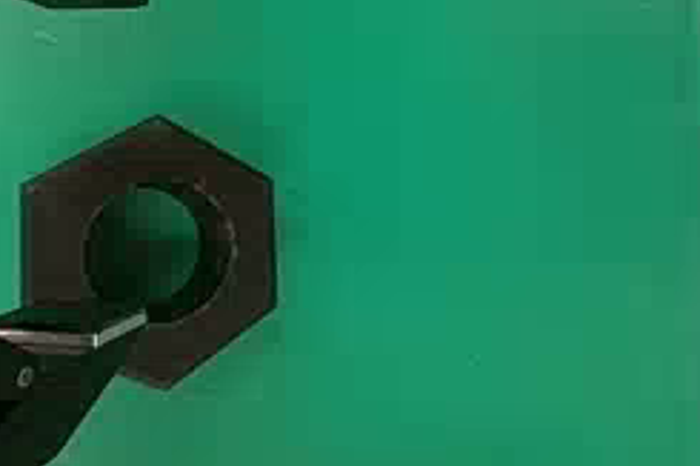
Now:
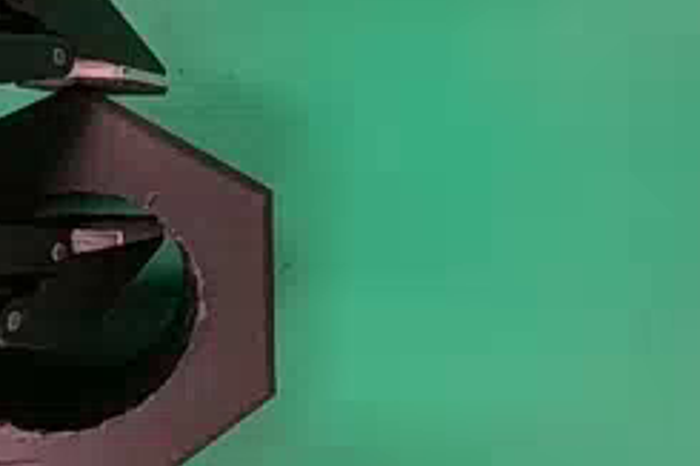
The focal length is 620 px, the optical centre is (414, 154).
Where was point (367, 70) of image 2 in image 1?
[333, 53]
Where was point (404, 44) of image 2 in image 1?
[360, 29]
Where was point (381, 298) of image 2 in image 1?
[363, 229]
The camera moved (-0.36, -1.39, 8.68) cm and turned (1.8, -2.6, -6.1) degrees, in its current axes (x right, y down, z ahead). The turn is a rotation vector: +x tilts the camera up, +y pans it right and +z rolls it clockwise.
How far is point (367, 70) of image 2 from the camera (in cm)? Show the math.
Match in image 1: (333, 53)
Lens distortion: small
With the camera's turn undone = (333, 53) rotated by (-1.8, 2.6, 6.1) degrees = (372, 67)
Parallax in x = 372 - 367 = 5 px, too small to triangulate
Estimated depth ≈ 30.4 cm
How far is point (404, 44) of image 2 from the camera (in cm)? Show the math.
Match in image 1: (360, 29)
Lens distortion: small
With the camera's turn undone = (360, 29) rotated by (-1.8, 2.6, 6.1) degrees = (401, 46)
Parallax in x = 401 - 404 = -3 px, too small to triangulate
Estimated depth ≈ 31.1 cm
